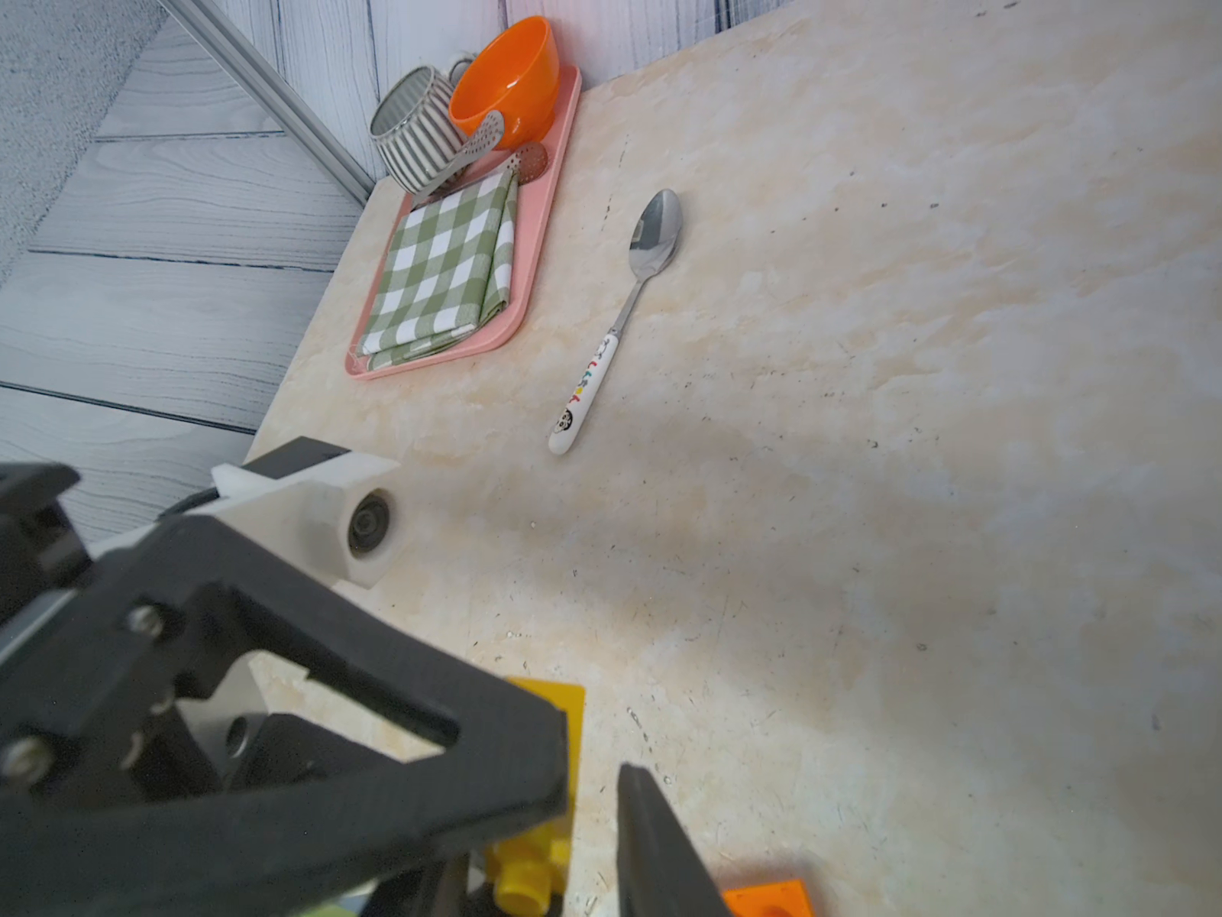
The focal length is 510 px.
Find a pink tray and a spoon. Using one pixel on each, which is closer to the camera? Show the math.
Pink tray: pixel (534, 199), depth ≈ 44.1 cm
Spoon: pixel (656, 234), depth ≈ 33.6 cm
Comparison: 33.6 < 44.1
Answer: spoon
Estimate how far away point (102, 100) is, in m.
0.531
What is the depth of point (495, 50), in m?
0.473
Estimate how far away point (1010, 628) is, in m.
0.186
